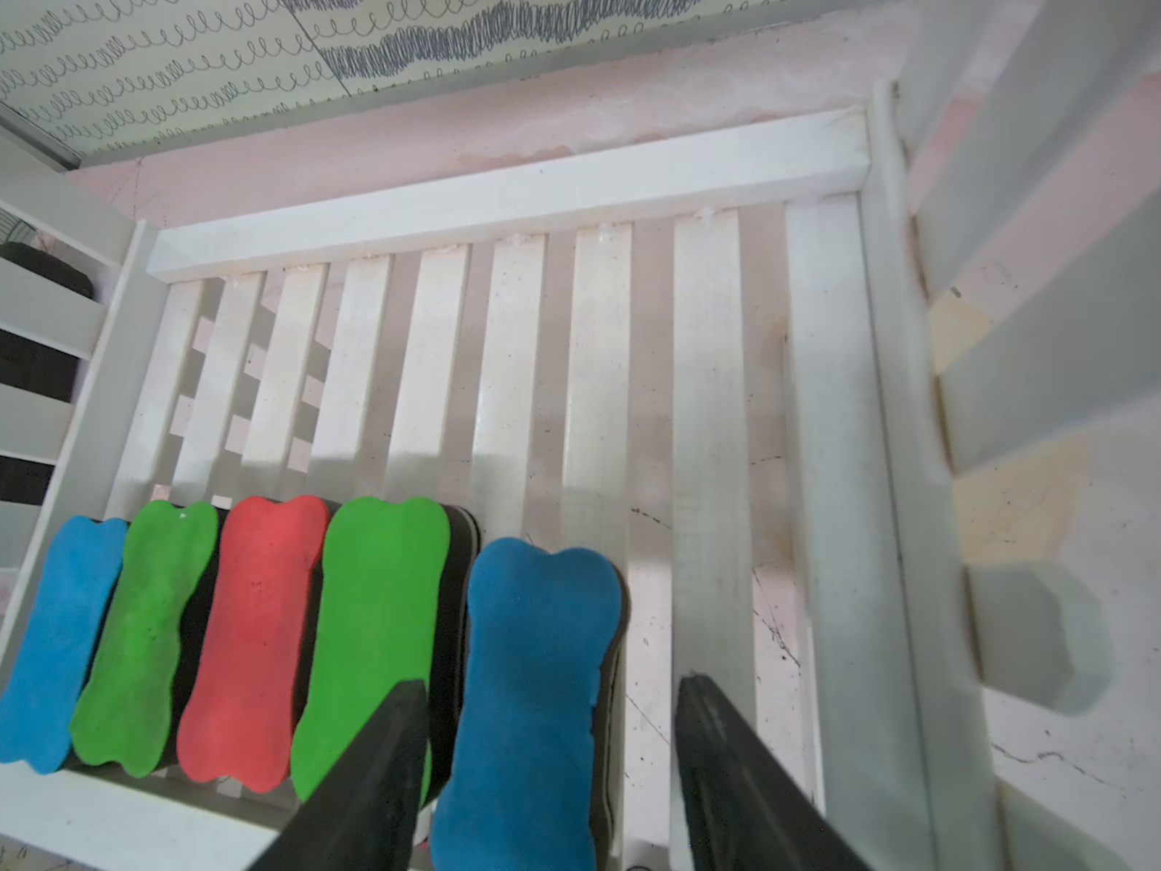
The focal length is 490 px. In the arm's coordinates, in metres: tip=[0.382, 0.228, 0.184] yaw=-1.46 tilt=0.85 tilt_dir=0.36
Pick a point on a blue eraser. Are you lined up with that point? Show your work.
Blue eraser: at (536, 604)
Going straight down, the gripper lands at: (565, 694)
Offset right in the picture ≈ -0.007 m
Offset up in the picture ≈ 0.018 m
Picture right, in the arm's axes = (cos(yaw), sin(yaw)) = (cos(-1.46), sin(-1.46)) = (0.111, -0.994)
Picture up, in the arm's axes = (-sin(yaw), cos(yaw)) = (0.994, 0.111)
Move = offset right · picture right + offset up · picture up = -0.007 · (0.111, -0.994) + 0.018 · (0.994, 0.111) = (0.017, 0.009) m
Target = tip + move = (0.382, 0.228) + (0.017, 0.009) = (0.399, 0.237) m
Distance to move = √(0.017² + 0.009²) = 0.019 m
Lined up (within 0.02 m)? 0.019 < 0.02, so yes
